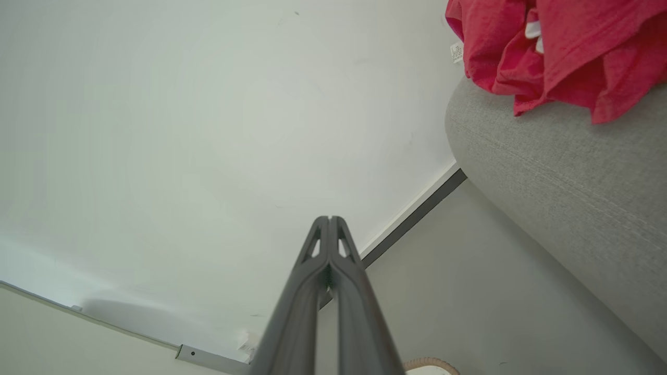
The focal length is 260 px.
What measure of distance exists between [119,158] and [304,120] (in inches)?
18.98

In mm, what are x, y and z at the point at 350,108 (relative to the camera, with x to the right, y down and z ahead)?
(45, -239, 604)

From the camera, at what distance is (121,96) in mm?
556

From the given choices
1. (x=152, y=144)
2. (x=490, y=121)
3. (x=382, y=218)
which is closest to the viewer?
(x=490, y=121)

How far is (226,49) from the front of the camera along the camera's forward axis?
0.524 m

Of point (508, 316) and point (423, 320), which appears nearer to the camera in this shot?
point (508, 316)

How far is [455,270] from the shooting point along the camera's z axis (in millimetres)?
618

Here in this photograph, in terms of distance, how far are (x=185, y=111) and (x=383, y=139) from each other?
1.579 feet

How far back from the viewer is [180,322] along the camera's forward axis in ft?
3.230

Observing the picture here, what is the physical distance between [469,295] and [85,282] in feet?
3.942

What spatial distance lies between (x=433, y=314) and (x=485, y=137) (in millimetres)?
463

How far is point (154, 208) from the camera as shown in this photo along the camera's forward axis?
0.714 metres

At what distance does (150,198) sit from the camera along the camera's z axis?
0.697 m

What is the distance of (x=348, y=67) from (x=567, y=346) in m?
0.651

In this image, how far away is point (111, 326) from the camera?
0.761 m

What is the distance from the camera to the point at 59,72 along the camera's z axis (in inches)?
20.36

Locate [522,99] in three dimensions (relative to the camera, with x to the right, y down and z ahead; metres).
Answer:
(0.184, -0.105, 0.238)

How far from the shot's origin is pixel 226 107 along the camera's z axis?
0.586m

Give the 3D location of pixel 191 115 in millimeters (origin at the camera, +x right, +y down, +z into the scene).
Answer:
(-330, -219, 590)

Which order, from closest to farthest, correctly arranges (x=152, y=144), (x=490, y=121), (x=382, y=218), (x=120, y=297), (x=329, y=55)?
(x=490, y=121) < (x=329, y=55) < (x=152, y=144) < (x=382, y=218) < (x=120, y=297)

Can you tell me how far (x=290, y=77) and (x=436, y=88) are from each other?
0.341 meters

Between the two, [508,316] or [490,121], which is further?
[508,316]
